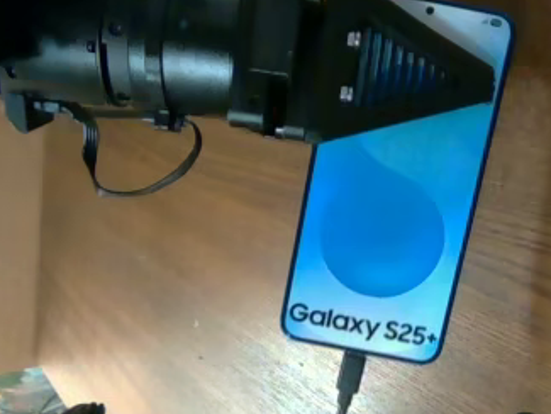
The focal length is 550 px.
Measure how far the surface at 122,143 and the surface at 80,387 are from each other. I need it in centimeters. Just the number. -> 33.6
What is the Euclidean distance between the surface at 545,309 and the surface at 111,16 in centimeters? Just the number. -> 22.1
Is the surface at 131,253 or is the surface at 545,309 the farther one from the camera? -> surface at 131,253
Taking the surface at 2,67 as the reference, how far behind it is the surface at 122,143 in depth in centimeters? Just the number. -> 39.1
How far does the camera sit from the surface at 80,387 in centimeters? Just the number. -> 72.3
Estimate the distance from the camera to the surface at 111,16. I need it in centimeters. Just the number. -> 21.5
Depth of the surface at 90,48 from the viewer in centimeters? Just the number. -> 21.9
